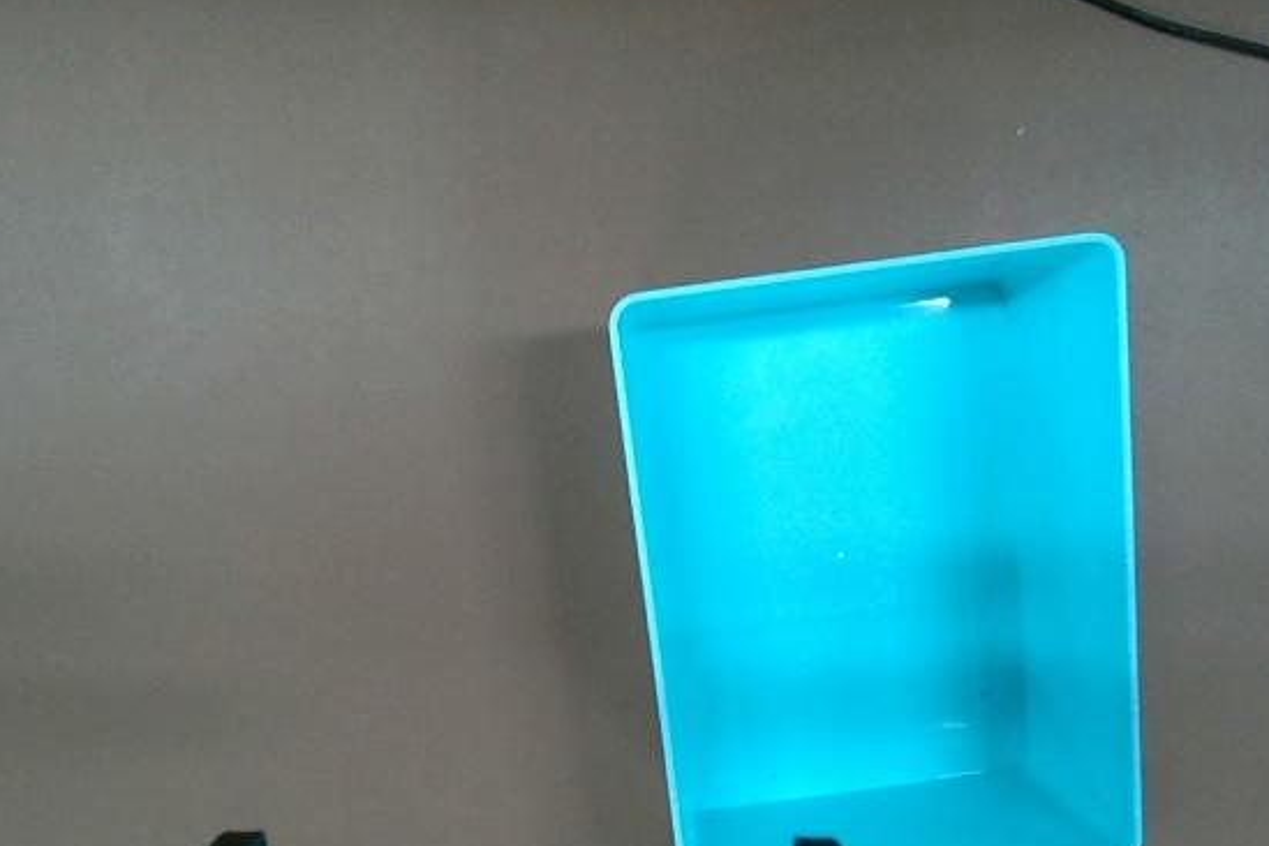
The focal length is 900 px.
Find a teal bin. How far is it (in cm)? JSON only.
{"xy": [881, 449], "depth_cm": 51.4}
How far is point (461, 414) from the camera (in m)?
0.512
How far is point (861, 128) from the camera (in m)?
0.488
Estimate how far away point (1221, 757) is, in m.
0.550
